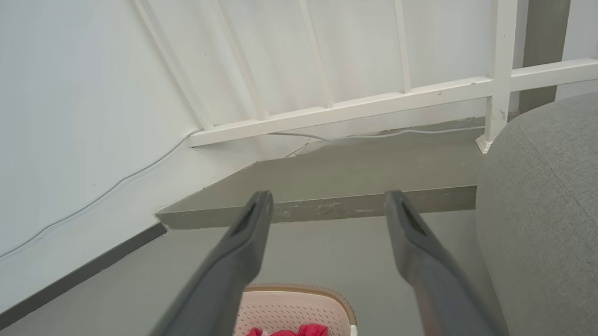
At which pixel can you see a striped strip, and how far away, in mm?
This image doesn't seem to have a striped strip in it.
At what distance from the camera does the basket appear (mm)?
465 mm
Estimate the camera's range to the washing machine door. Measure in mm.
I don't see the washing machine door anywhere in the frame.
